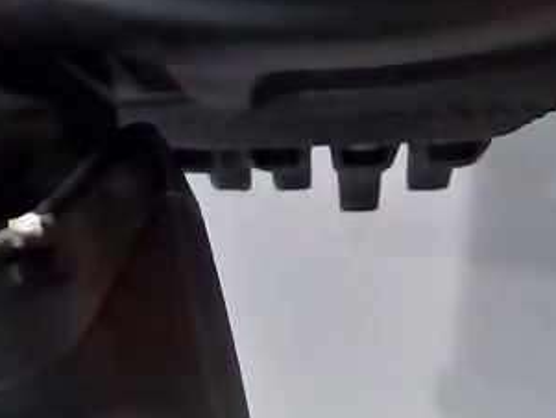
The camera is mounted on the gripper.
How far is the spot at pixel (x=364, y=65) from me, looking through this camera? No need to be exact. Reply in plain English. Answer: Along the camera's viewing axis, the spot at pixel (x=364, y=65) is 64 millimeters out.
The spot at pixel (x=218, y=363) from the spot at pixel (x=436, y=139), distance? No need to be exact. Reply in plain English. Answer: From the spot at pixel (x=218, y=363) to the spot at pixel (x=436, y=139) it is 49 millimeters.
I want to know how far the spot at pixel (x=329, y=100) is from the camera. No need to be exact. Reply in plain English. Answer: Looking through the camera, the spot at pixel (x=329, y=100) is about 75 millimeters away.
200 millimeters — is the spot at pixel (x=436, y=139) closer than that to the camera? Reply YES or NO. Answer: YES
How far does the camera sit from the spot at pixel (x=218, y=363)? No need to be exact. Reply in plain English. Answer: The spot at pixel (x=218, y=363) has a depth from the camera of 76 millimeters.
The spot at pixel (x=108, y=198) — depth? No need to be exact. Reply in plain English. Answer: The spot at pixel (x=108, y=198) has a depth from the camera of 63 millimeters.
Tell me the distance from the viewpoint to the spot at pixel (x=187, y=381). No need to be exact. Reply in plain English. Answer: The distance between the lens and the spot at pixel (x=187, y=381) is 68 millimeters.
What's the distance to the spot at pixel (x=137, y=171) from the camera position? No need to be exact. Reply in plain English. Answer: The spot at pixel (x=137, y=171) lies at roughly 68 millimeters from the camera.
